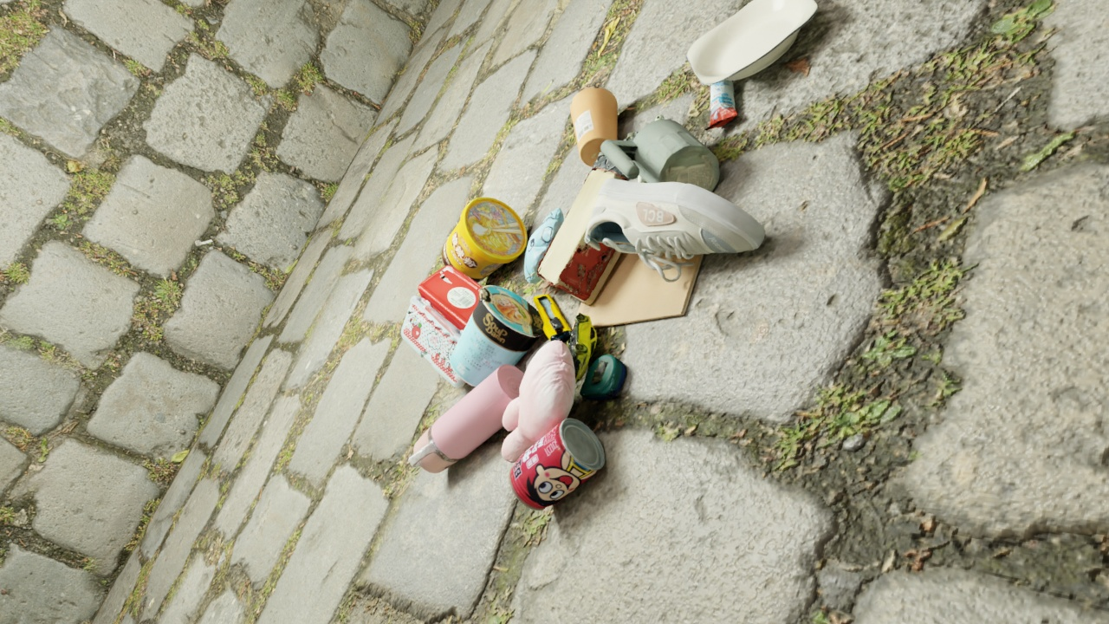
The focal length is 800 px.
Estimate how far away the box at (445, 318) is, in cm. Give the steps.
Edges: (455, 268), (437, 371)
Real span across the view ≈ 16.6 cm
Span in pixels = √((455 - 437)² + (371 - 268)²) = 105 px
Depth = focal length · real span / span in pixels = 800 · 16.6 / 105 = 126.5 cm
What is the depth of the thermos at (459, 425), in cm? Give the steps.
Edges: (413, 466), (523, 372)
Real span across the view ≈ 19.6 cm
Span in pixels = √((523 - 413)² + (466 - 372)²) = 145 px
Depth = focal length · real span / span in pixels = 800 · 19.6 / 145 = 108.1 cm
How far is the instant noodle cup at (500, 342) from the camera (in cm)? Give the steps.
Edges: (516, 293), (473, 387)
Real span across the view ≈ 14.5 cm
Span in pixels = √((516 - 473)² + (387 - 293)²) = 103 px
Depth = focal length · real span / span in pixels = 800 · 14.5 / 103 = 112.6 cm
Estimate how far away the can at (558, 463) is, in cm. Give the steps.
Edges: (517, 497), (596, 434)
Real span across the view ≈ 11.1 cm
Span in pixels = √((596 - 517)² + (497 - 434)²) = 101 px
Depth = focal length · real span / span in pixels = 800 · 11.1 / 101 = 87.9 cm
